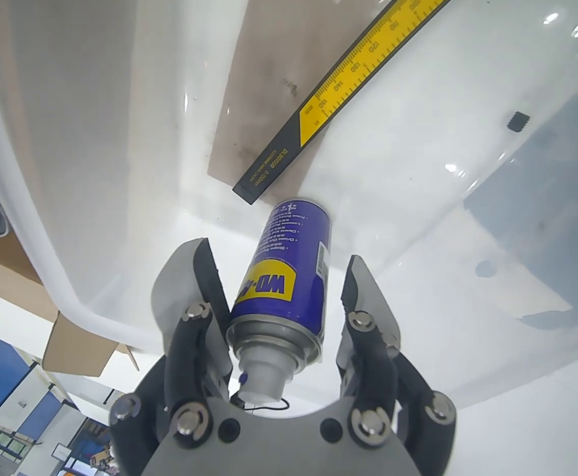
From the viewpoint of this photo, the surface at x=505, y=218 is 14.8 cm away.
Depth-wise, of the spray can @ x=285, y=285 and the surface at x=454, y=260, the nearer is the spray can @ x=285, y=285.
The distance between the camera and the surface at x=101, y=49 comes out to 10.0 cm.
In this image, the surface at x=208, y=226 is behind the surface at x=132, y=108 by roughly 5.3 cm.
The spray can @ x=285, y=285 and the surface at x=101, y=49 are 12.9 cm apart.
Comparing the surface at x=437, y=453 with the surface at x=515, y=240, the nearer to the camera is the surface at x=437, y=453.
